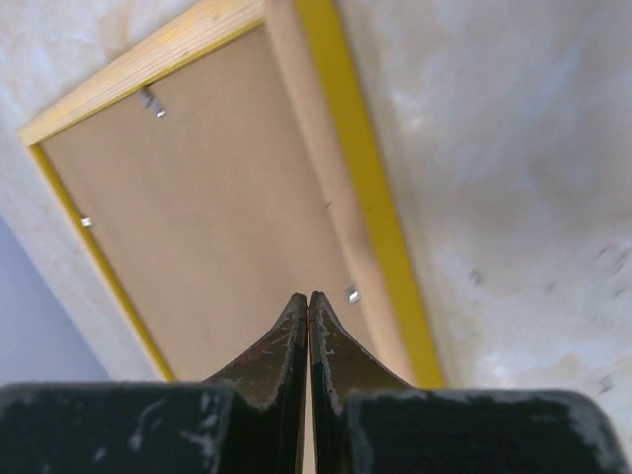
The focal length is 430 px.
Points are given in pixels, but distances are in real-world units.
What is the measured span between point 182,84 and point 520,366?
200mm

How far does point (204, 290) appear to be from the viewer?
1.027 ft

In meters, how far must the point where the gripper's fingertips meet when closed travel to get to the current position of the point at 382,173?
0.055

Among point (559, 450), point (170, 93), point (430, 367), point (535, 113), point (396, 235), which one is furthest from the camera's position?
point (170, 93)

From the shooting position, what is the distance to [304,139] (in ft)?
0.573

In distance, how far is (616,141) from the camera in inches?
4.38

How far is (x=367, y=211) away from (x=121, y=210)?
249 millimetres

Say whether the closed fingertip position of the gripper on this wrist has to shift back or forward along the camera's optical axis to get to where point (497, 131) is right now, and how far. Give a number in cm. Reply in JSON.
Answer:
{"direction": "back", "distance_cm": 1.9}

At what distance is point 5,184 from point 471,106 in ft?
2.109

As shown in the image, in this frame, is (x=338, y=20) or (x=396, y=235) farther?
(x=396, y=235)

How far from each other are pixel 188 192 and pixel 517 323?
19.3 cm

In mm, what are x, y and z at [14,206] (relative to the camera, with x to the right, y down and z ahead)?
(-428, -43, 604)

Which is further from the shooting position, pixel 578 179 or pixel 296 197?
pixel 296 197

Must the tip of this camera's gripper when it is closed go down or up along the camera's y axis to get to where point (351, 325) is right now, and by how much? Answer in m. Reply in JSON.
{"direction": "down", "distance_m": 0.023}

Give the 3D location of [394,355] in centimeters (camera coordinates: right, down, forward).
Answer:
(3.5, 5.2, 18.8)

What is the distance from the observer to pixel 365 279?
0.177m

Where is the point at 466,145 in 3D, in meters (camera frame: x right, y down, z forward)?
(0.049, -0.030, 0.138)

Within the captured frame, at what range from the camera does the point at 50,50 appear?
0.295m

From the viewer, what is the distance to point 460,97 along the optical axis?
0.132m

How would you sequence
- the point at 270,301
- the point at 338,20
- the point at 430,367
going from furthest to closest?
the point at 270,301 → the point at 430,367 → the point at 338,20

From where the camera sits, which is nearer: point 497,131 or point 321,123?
point 497,131

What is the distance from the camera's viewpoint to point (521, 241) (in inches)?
5.58

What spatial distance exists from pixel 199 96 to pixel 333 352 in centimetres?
16.0

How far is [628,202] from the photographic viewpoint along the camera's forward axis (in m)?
0.116

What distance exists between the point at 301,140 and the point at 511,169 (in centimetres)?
8.3

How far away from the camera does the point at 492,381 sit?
0.181 metres

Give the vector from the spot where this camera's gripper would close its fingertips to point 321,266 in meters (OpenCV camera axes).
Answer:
(0.005, -0.007, 0.059)
